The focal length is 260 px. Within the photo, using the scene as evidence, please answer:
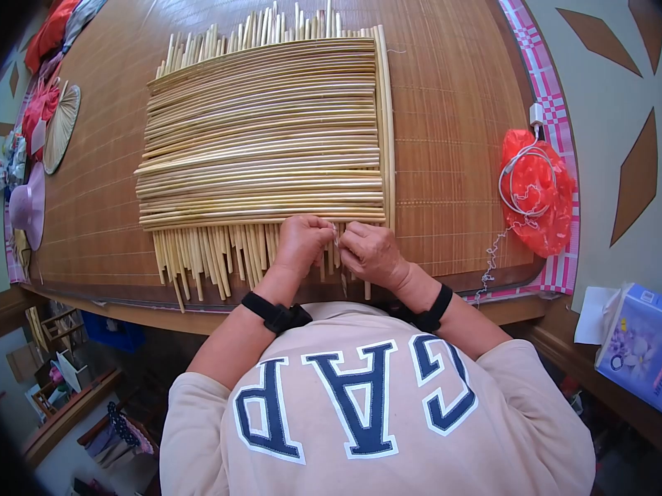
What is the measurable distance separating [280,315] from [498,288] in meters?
0.426

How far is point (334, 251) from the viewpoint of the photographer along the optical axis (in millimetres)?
425

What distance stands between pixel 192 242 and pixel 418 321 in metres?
0.420

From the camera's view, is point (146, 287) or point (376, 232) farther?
point (146, 287)

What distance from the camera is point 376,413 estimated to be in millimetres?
172

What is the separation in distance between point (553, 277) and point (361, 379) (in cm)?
53.1

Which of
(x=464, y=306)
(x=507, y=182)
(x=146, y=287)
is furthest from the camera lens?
(x=146, y=287)

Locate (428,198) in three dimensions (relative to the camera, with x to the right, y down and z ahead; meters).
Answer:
(0.171, -0.087, 0.419)

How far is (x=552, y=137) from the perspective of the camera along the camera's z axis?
0.364 metres

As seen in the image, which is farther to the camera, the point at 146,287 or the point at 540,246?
the point at 146,287

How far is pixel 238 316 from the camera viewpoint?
0.957 ft

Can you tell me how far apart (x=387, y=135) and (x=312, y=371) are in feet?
1.214

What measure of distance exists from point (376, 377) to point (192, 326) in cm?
44.2

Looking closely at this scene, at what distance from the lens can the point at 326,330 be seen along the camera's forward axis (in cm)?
28.5

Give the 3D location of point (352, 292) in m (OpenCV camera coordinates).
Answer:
(0.036, 0.077, 0.438)

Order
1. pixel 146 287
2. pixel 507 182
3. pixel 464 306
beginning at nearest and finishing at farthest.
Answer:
1. pixel 464 306
2. pixel 507 182
3. pixel 146 287

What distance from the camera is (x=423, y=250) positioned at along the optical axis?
0.433m

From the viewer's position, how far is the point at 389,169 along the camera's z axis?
0.402m

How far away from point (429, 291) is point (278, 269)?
214mm

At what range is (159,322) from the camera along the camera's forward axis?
1.566 ft

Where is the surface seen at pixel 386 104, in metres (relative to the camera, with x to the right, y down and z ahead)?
(0.093, -0.249, 0.382)

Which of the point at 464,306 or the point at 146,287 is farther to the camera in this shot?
the point at 146,287

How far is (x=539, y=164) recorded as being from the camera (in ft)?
1.140
